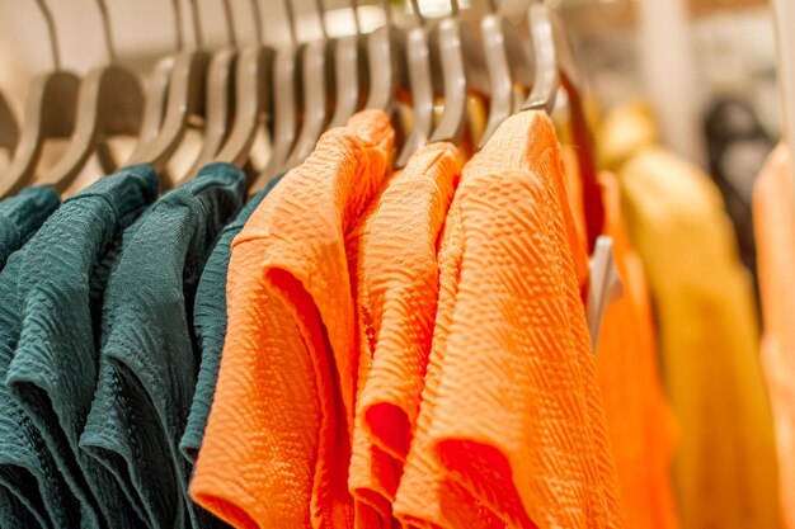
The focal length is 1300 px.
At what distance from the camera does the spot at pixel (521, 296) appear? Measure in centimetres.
Roughly 103.4 cm
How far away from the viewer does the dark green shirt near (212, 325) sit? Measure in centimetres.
Roughly 115.3 cm
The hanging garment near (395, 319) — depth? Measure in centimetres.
Roughly 106.9 cm
